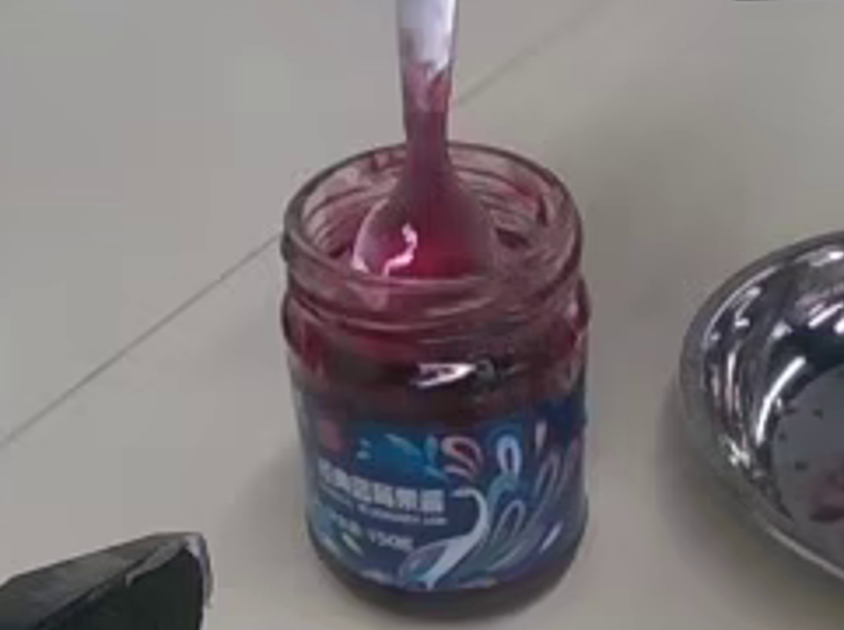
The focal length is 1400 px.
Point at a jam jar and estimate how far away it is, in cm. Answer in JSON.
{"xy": [436, 386], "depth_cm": 23.5}
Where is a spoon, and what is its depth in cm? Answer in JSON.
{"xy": [425, 229], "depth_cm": 24.2}
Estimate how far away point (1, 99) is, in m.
0.440
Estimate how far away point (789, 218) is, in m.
0.392
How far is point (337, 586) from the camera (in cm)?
28.3
